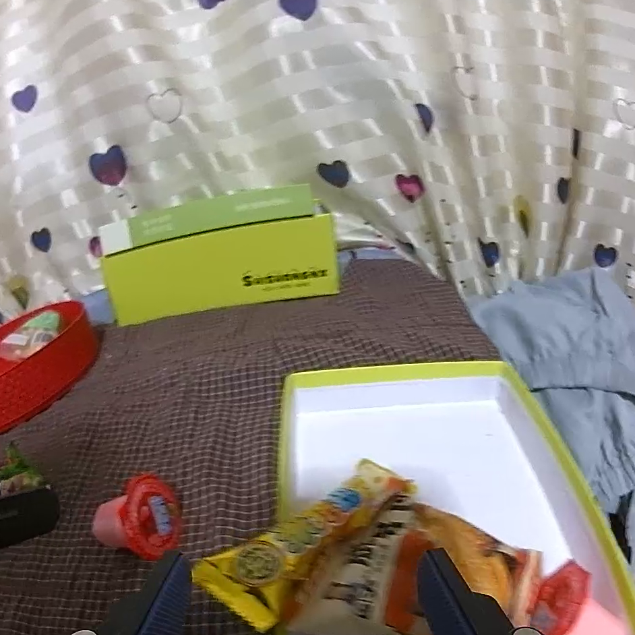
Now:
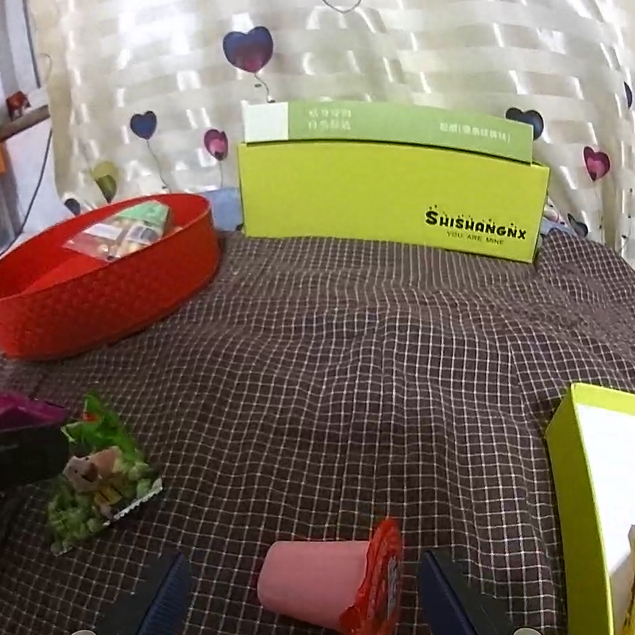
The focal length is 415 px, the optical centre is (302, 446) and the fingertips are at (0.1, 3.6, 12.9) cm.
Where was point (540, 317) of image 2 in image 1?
[315, 336]
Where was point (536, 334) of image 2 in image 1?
[301, 350]
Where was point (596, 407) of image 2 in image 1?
[321, 385]
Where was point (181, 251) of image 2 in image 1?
[69, 345]
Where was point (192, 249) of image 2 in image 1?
[76, 343]
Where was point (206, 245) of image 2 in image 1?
[86, 338]
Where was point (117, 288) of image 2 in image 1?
[29, 378]
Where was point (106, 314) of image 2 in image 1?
[23, 399]
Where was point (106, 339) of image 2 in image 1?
[24, 417]
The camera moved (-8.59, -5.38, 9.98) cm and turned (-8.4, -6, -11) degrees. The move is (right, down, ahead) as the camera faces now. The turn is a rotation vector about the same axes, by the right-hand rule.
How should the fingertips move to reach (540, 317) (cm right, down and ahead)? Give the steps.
In image 1: (315, 336)
Lens distortion: too large to triangulate
Depth ≈ 23.2 cm
Right of the camera ≈ 15.8 cm
Down from the camera ≈ -8.5 cm
From the fingertips = (right, down, depth) − fingertips = (15.8, -8.5, 23.2) − (0.1, 3.6, 12.9) = (15.7, -12.1, 10.3) cm
If I closed now, would that point be between the fingertips? no
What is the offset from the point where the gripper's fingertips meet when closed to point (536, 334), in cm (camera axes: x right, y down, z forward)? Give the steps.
In image 1: (301, 350)
Lens distortion: too large to triangulate
Depth ≈ 21.1 cm
Right of the camera ≈ 13.8 cm
Down from the camera ≈ -6.6 cm
From the fingertips = (right, down, depth) − fingertips = (13.8, -6.6, 21.1) − (0.1, 3.6, 12.9) = (13.7, -10.2, 8.2) cm
If I closed now, would that point be between the fingertips? no
